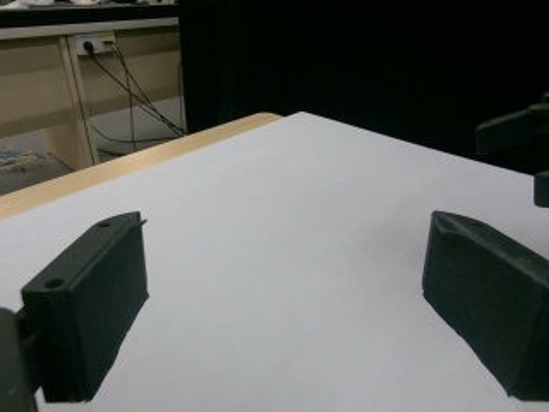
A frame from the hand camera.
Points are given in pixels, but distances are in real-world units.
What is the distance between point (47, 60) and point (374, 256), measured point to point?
That's roughly 161.5 centimetres.
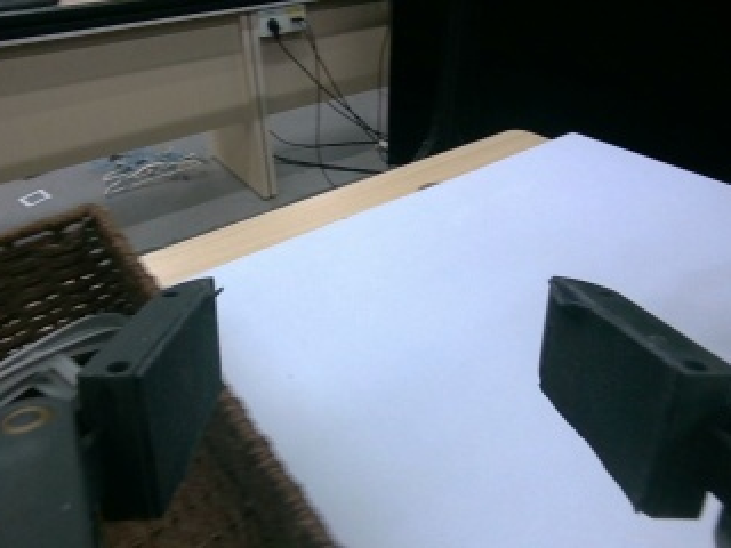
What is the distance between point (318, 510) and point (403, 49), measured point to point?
That's roughly 150.0 centimetres.
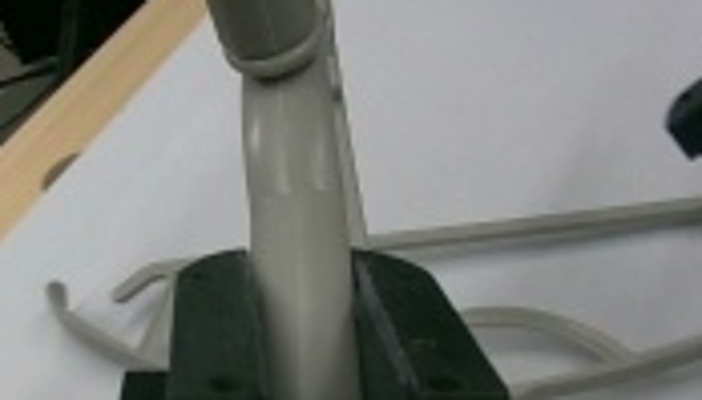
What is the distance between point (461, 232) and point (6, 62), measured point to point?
That's roughly 189.8 centimetres.
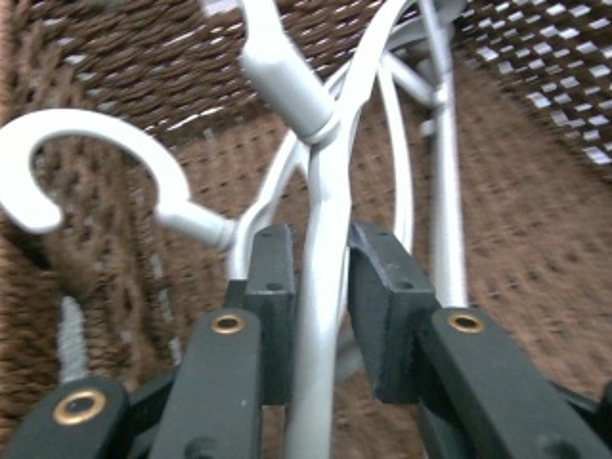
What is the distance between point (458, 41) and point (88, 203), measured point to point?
That's roughly 26.0 centimetres.
